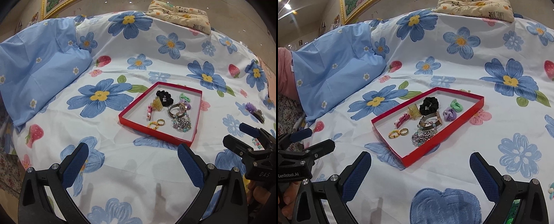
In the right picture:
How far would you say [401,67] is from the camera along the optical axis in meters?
0.72

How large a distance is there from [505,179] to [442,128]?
0.23 meters

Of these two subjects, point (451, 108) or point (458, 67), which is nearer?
point (451, 108)

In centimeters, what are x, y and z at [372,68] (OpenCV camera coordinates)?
(-29.2, -29.4, 72.6)

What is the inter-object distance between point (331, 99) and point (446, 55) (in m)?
0.67

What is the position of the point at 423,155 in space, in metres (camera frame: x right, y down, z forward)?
(0.015, 0.085, 0.224)

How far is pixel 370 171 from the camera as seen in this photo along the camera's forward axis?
184mm

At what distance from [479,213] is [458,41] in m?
0.64

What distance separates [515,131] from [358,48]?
1050mm

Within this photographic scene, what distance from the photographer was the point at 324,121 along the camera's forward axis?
46.2cm

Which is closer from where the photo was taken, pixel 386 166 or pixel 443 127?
pixel 386 166

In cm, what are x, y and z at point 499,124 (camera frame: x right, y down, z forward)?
(20.5, 2.9, 24.4)

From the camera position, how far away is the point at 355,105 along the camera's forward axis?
1.733ft

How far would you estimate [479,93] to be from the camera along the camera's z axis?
380 millimetres

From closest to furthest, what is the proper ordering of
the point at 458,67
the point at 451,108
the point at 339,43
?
the point at 451,108
the point at 458,67
the point at 339,43

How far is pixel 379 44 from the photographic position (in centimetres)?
76.3

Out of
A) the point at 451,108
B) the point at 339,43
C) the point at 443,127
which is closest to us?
the point at 443,127

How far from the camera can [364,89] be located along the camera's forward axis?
66.6 cm

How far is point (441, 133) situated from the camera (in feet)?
0.78

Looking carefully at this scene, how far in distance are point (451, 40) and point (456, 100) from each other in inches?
14.01

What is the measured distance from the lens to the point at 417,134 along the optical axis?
0.28 m

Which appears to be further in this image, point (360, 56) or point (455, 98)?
point (360, 56)

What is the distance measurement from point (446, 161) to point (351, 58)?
93.9cm
